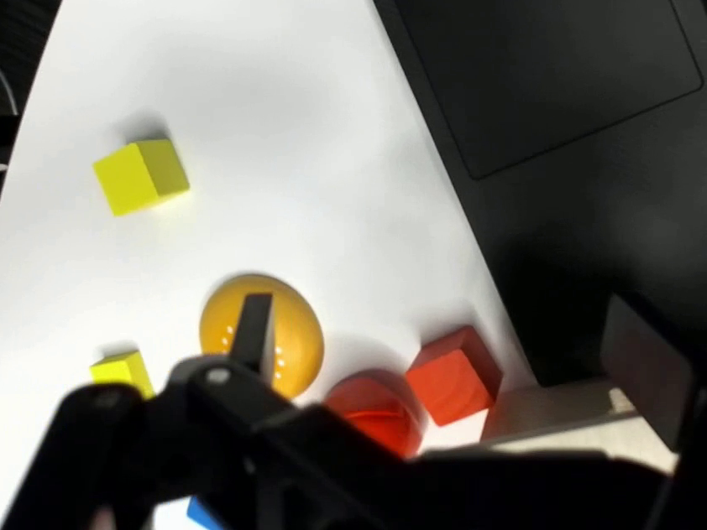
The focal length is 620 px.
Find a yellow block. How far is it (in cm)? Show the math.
Location: (139, 173)
Edges: (103, 190), (178, 158)
Size in pixels = √((178 - 103)² + (190 - 158)²) = 82 px
Actual size ≈ 3.9 cm
Distance from the camera = focal length × actual size / size in pixels = 620 × 3.9 / 82 = 29.5 cm
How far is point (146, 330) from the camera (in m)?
0.35
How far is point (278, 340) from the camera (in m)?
0.30
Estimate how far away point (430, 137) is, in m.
0.26
